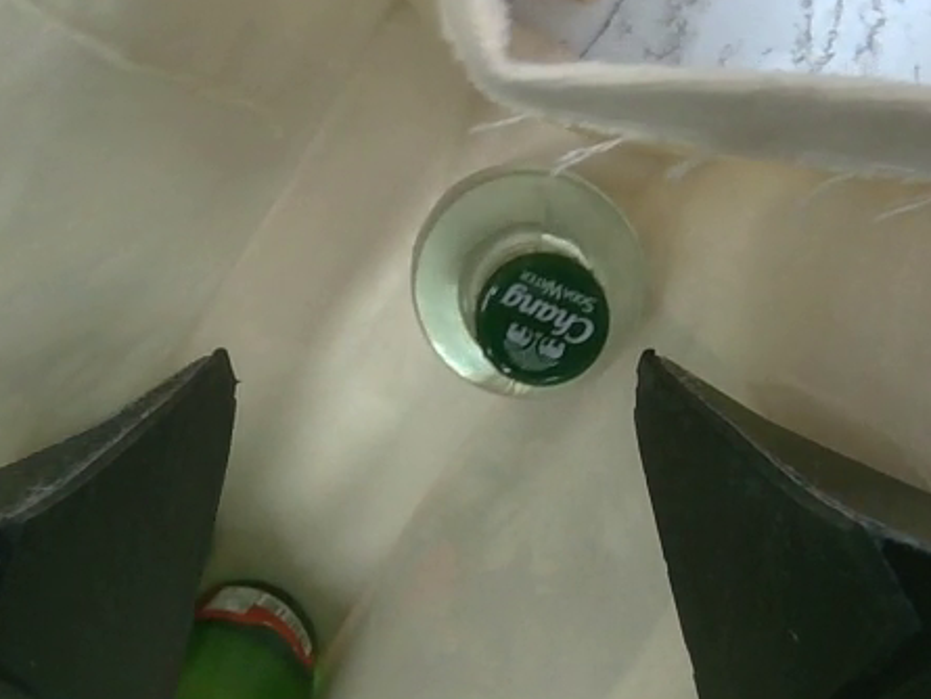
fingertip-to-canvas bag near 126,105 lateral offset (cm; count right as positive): -6
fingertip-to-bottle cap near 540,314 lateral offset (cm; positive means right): 2
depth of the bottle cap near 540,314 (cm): 16
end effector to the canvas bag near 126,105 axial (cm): 4
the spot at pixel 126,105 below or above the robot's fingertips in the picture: above
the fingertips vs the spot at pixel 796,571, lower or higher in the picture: higher
